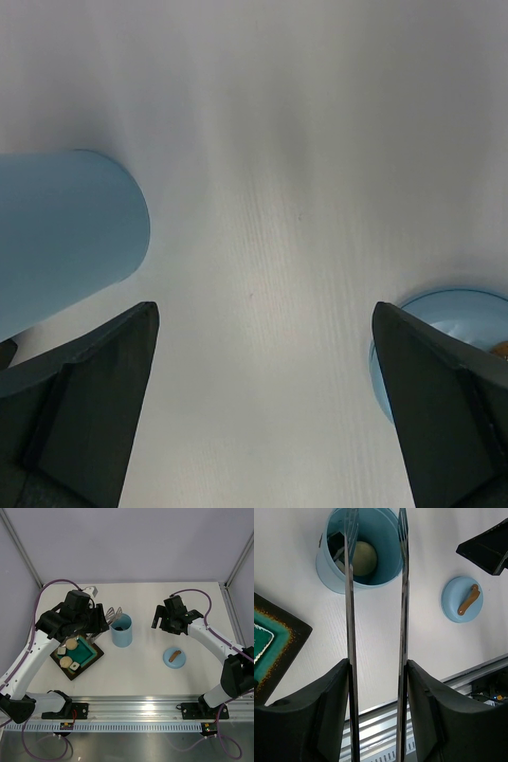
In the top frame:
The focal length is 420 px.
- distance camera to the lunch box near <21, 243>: 207 mm
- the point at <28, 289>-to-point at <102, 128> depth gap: 87 mm
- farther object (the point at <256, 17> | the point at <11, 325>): the point at <256, 17>
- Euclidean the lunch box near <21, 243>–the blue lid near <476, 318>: 244 mm
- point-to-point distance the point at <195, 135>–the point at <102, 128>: 74 mm
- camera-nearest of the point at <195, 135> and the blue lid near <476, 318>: the blue lid near <476, 318>
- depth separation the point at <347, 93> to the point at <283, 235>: 36 mm
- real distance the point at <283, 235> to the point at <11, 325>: 162 mm
